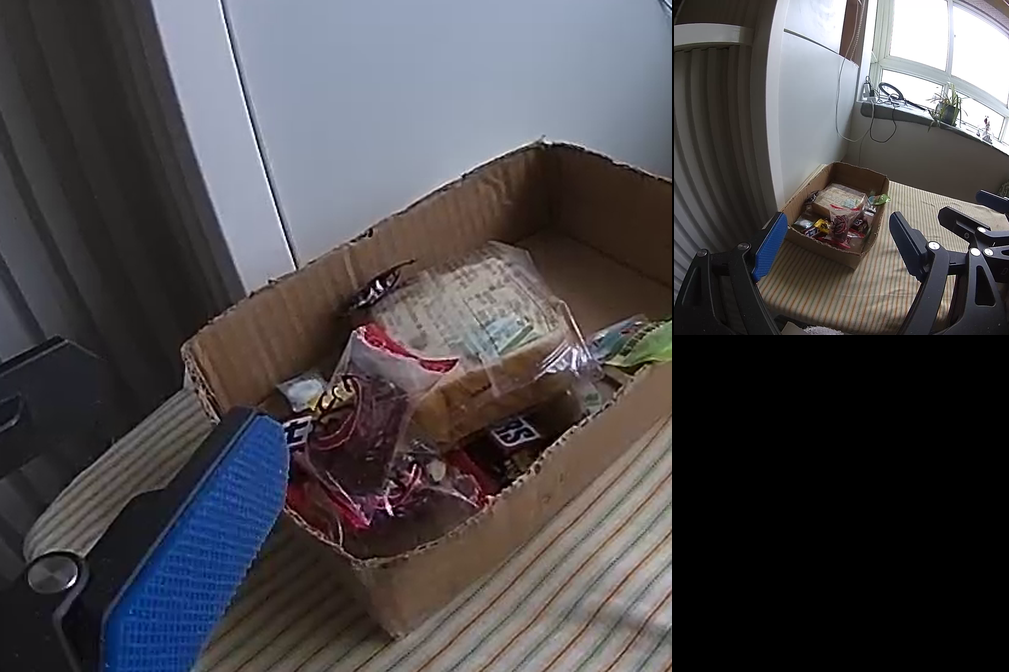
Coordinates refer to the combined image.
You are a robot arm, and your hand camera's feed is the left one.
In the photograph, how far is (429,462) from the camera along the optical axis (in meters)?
0.318

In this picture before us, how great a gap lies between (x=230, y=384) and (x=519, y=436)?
151mm

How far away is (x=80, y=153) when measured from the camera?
0.475 metres

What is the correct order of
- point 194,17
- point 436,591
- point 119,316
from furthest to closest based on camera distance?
point 119,316 → point 194,17 → point 436,591

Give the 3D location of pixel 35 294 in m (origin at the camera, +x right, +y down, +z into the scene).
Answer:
(-0.219, -0.020, 0.507)

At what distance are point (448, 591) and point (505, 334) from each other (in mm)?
112

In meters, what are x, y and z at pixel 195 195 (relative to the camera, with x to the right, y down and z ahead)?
(-0.080, -0.073, 0.404)

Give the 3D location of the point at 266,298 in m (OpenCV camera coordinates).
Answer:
(-0.035, -0.018, 0.381)

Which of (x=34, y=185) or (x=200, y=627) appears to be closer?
(x=200, y=627)

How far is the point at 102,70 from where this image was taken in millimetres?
451

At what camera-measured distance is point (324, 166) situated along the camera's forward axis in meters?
0.440

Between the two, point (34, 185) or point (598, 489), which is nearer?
point (598, 489)

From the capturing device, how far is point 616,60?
0.553 meters

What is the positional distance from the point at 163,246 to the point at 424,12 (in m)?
0.250

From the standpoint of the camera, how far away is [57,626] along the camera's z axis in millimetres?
79

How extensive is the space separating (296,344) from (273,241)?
0.226 ft

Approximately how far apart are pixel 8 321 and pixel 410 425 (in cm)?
34.0

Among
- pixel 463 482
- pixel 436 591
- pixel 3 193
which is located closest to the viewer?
pixel 436 591

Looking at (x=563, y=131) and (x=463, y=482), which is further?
(x=563, y=131)

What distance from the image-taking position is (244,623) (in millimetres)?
313

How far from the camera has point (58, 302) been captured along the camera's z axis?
520 millimetres

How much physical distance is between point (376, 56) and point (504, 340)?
20.6 cm

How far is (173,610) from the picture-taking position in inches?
3.58
